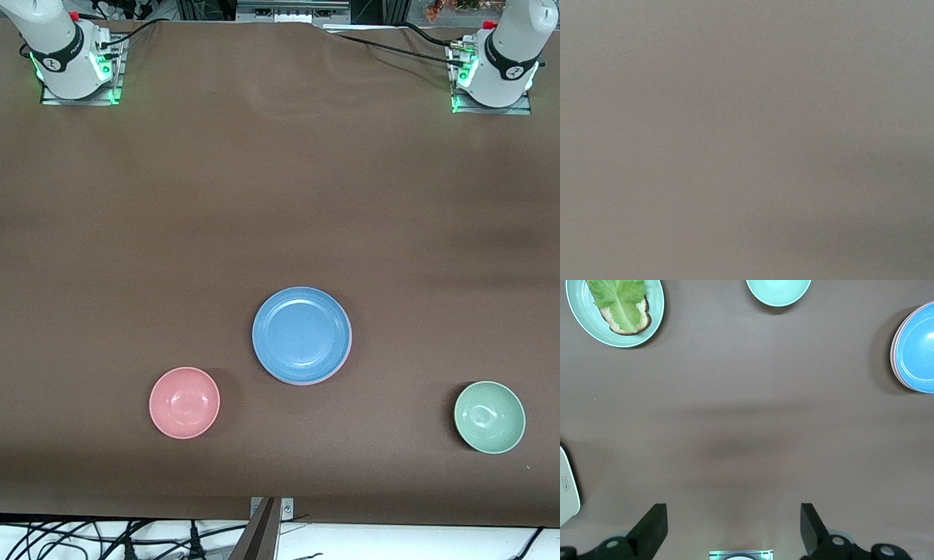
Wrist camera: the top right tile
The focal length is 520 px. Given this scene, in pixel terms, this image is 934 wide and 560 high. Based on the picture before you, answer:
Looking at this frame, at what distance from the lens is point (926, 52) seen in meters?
0.560

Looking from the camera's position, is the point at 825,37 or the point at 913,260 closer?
the point at 825,37

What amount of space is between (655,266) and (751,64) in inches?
10.39

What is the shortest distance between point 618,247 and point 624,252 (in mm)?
10

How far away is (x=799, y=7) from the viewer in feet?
1.785

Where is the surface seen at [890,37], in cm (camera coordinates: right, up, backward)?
(14.9, 10.7, -55.5)

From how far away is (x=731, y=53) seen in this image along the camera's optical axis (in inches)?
21.72

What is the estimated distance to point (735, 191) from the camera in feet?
1.935

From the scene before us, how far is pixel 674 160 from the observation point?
57.8 centimetres

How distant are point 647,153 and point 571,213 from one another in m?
0.119

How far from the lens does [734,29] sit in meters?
0.546

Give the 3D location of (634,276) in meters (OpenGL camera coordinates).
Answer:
(-0.137, -0.165, -0.613)

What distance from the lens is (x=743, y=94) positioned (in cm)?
56.2

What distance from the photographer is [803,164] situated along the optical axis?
0.584 metres

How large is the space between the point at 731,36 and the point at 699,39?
0.111 ft

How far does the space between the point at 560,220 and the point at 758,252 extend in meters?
0.236

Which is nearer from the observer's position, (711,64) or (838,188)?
(711,64)

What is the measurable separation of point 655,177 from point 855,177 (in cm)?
22.5

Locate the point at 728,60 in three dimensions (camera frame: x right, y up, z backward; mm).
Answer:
(-20, 85, -553)

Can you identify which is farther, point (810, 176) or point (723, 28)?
point (810, 176)

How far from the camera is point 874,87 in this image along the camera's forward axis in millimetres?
567
